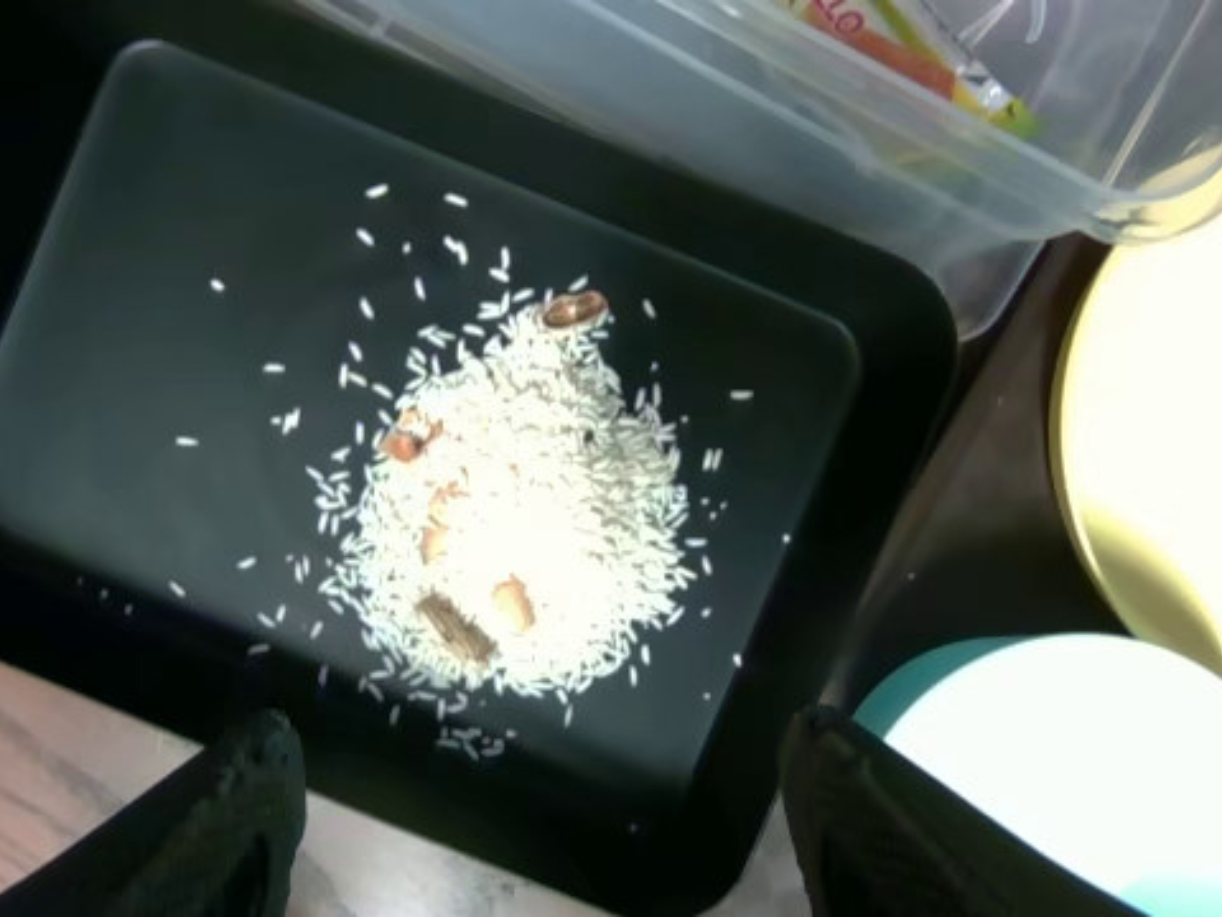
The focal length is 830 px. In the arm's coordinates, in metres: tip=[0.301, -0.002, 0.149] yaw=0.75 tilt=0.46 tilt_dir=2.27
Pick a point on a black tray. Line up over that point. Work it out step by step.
Black tray: at (617, 811)
Spot straight below the gripper: (521, 577)
Offset right in the picture ≈ 0.030 m
Offset up in the picture ≈ -0.074 m
Picture right, in the arm's axes = (cos(yaw), sin(yaw)) = (cos(0.75), sin(0.75)) = (0.732, 0.682)
Picture up, in the arm's axes = (-sin(yaw), cos(yaw)) = (-0.682, 0.732)
Move = offset right * picture right + offset up * picture up = 0.030 * (0.732, 0.682) + (-0.074) * (-0.682, 0.732) = (0.072, -0.034) m
New position = tip + move = (0.301, -0.002) + (0.072, -0.034) = (0.373, -0.036) m
Length of the move = sqrt(0.072^2 + (-0.034)^2) = 0.080 m
Lined up to begin with (within 0.02 m)? 0.080 >= 0.02, so no
